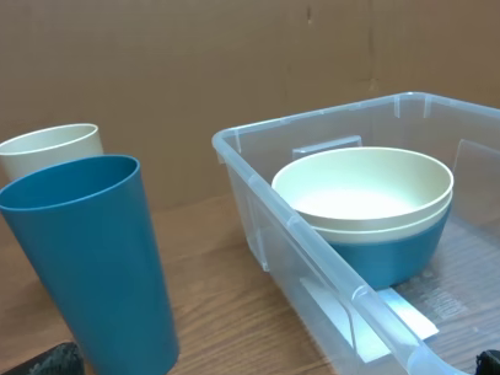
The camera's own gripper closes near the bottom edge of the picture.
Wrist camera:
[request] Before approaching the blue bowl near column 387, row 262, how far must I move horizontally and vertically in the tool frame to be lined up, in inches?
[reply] Right: 3.6 inches, down: 4.2 inches.
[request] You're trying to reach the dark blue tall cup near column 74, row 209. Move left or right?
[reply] Left.
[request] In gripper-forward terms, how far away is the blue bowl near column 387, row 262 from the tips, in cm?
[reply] 22.0 centimeters.
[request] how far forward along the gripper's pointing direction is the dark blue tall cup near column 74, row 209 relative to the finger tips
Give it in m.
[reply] 0.138 meters.
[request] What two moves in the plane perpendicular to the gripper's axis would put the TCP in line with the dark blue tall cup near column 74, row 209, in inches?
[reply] Left: 4.7 inches, down: 0.9 inches.
